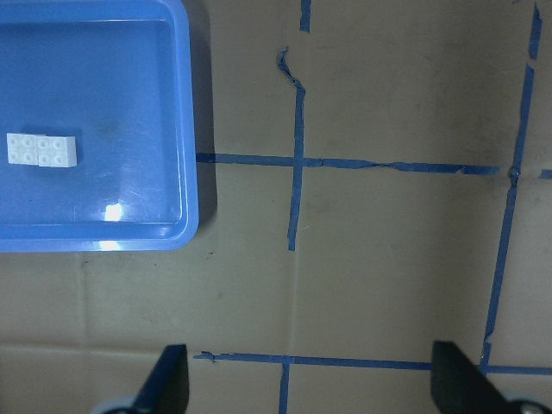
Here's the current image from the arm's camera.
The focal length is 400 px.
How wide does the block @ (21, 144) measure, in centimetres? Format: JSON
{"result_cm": 3.1}
